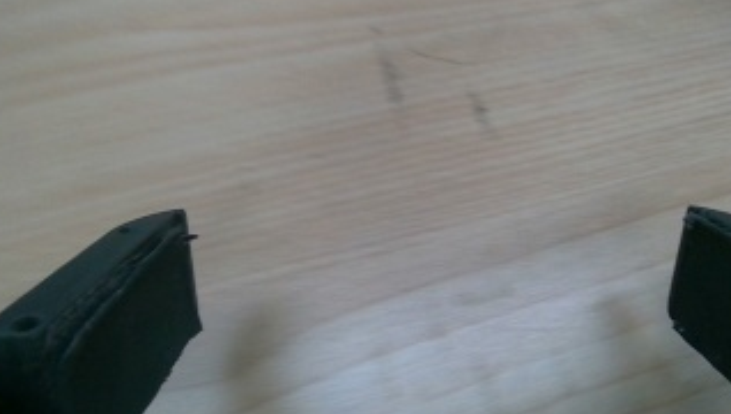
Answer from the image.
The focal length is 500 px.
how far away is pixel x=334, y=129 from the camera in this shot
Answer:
13.6 centimeters
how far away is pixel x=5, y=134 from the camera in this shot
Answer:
14.8 centimeters
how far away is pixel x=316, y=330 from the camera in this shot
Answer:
11.1 centimeters
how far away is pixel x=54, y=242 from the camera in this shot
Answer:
12.9 centimeters
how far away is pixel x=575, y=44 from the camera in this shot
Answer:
14.1 centimeters
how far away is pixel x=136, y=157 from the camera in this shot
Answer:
13.9 centimeters
